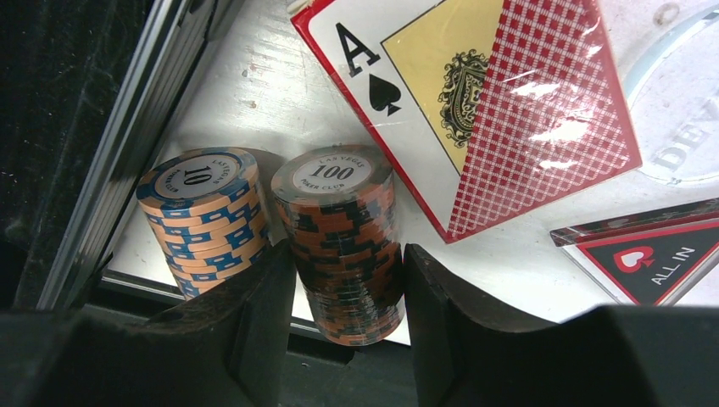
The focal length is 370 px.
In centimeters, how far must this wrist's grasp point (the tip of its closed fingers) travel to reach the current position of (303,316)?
7.0

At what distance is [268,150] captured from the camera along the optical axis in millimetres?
141

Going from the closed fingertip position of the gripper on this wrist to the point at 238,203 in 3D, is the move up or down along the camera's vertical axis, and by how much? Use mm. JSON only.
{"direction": "up", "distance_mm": 18}

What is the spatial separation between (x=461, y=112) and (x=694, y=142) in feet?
0.283

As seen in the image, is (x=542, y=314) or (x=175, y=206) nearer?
(x=175, y=206)

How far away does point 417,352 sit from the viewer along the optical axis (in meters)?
0.113

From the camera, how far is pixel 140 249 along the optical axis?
179 mm

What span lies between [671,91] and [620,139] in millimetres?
30

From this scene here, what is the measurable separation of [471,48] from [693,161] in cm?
9.7

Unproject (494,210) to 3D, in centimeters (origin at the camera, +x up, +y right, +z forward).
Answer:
(-0.3, 4.6, 12.2)

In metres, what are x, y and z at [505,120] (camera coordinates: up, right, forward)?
(0.023, 0.043, 0.105)

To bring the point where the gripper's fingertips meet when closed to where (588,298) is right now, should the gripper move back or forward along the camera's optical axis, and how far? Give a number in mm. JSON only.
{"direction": "forward", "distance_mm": 21}

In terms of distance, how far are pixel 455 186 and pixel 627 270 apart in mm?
91

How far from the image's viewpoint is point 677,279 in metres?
0.149

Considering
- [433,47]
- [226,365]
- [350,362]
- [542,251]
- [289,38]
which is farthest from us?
[350,362]

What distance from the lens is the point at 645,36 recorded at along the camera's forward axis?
107mm

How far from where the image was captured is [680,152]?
12.5 centimetres

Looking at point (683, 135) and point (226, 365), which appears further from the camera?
point (683, 135)

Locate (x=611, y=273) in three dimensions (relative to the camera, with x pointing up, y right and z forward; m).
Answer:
(-0.029, 0.106, 0.151)

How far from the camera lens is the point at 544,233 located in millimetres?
151

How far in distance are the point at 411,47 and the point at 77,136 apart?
9.5cm

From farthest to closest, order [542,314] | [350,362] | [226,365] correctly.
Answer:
1. [350,362]
2. [542,314]
3. [226,365]

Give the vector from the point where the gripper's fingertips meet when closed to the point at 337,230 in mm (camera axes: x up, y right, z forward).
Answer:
(10, -3, -39)

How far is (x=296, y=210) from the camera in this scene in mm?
109

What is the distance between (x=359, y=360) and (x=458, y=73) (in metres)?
0.181

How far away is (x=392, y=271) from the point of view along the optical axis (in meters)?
0.130

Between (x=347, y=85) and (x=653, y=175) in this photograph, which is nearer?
(x=347, y=85)
